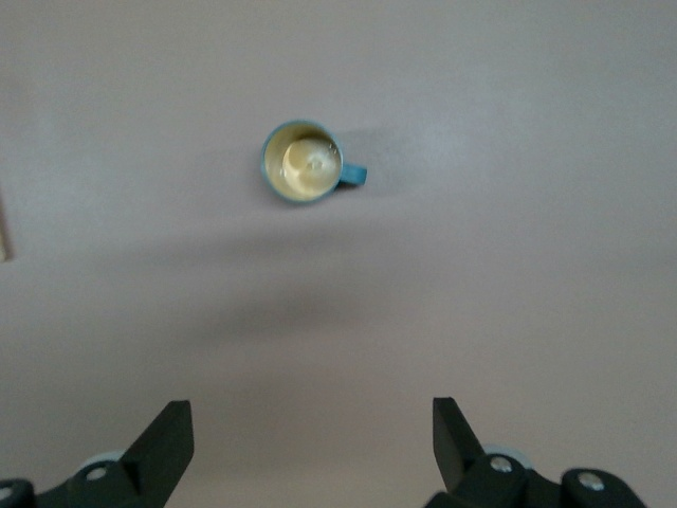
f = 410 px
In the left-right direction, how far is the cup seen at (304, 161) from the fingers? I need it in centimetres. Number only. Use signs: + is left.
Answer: +3.1
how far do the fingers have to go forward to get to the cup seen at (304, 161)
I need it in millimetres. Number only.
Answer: 352
